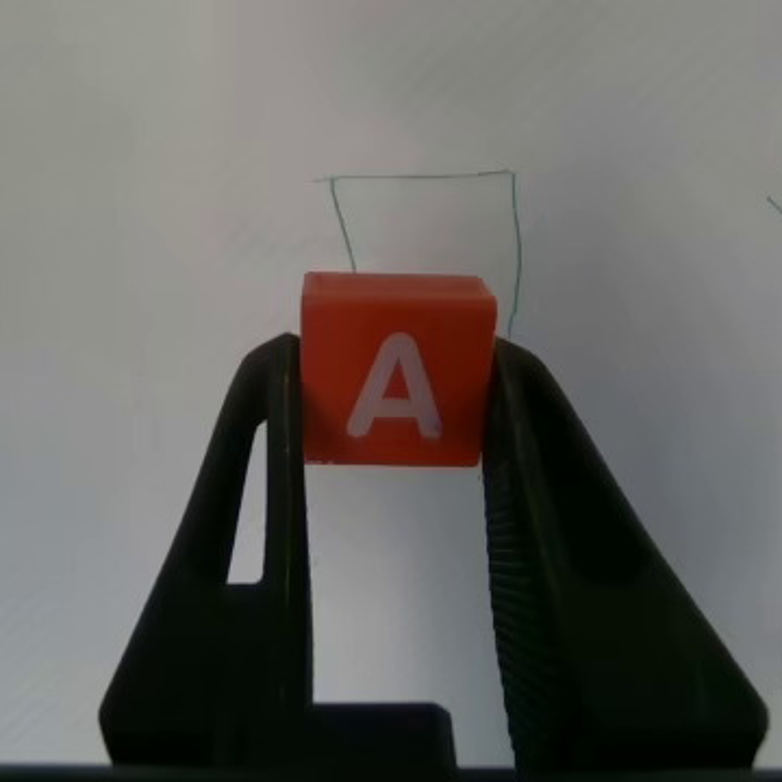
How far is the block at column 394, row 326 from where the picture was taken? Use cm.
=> about 10.8 cm
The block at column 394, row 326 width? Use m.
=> about 0.030 m
